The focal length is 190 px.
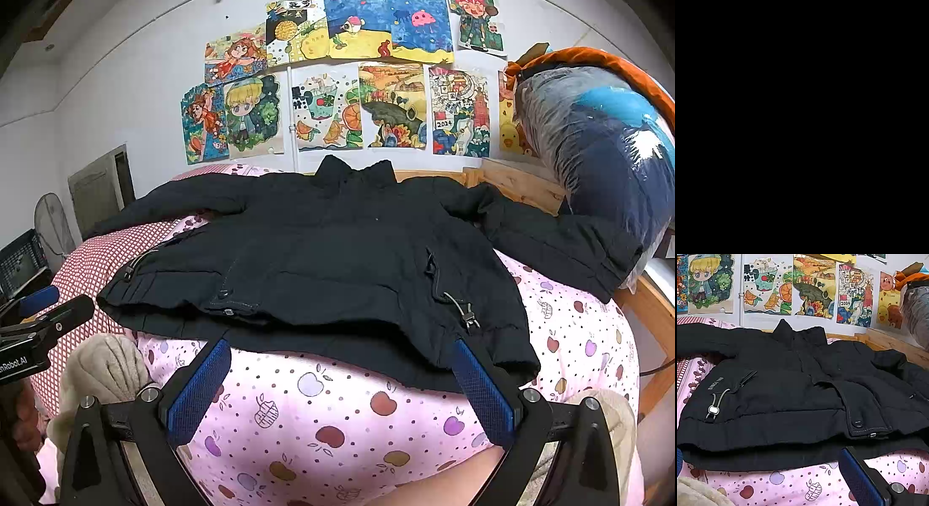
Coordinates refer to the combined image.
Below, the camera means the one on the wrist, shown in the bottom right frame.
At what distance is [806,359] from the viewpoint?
0.603 metres

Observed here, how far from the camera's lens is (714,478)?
202mm

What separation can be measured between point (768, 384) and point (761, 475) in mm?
124

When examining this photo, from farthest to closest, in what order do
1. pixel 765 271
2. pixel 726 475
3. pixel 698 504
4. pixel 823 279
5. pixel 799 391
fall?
1. pixel 823 279
2. pixel 765 271
3. pixel 799 391
4. pixel 726 475
5. pixel 698 504

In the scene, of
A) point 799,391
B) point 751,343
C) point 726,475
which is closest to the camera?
point 726,475

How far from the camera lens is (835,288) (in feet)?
3.274

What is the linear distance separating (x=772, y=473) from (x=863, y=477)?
0.153m

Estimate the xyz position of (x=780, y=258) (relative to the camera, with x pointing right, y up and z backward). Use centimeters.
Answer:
(-8.2, 65.0, -85.4)

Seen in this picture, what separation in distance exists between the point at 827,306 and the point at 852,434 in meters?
0.955

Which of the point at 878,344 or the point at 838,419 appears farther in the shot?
the point at 878,344

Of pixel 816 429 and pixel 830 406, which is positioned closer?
pixel 816 429

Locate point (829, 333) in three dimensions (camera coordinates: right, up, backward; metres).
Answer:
(0.165, 0.274, -1.098)

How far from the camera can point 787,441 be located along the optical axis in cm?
18.8

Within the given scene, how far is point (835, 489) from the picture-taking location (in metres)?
0.192

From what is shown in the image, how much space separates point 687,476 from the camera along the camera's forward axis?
0.661ft

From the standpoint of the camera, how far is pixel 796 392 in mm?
257

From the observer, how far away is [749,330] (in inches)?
26.54

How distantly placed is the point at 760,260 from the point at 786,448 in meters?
0.964

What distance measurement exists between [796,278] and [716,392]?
898 mm

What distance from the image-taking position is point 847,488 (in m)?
0.193

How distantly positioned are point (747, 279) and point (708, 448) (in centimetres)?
93.1

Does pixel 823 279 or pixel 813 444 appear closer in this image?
pixel 813 444

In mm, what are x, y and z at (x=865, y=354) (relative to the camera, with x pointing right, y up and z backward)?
(233, 93, -669)
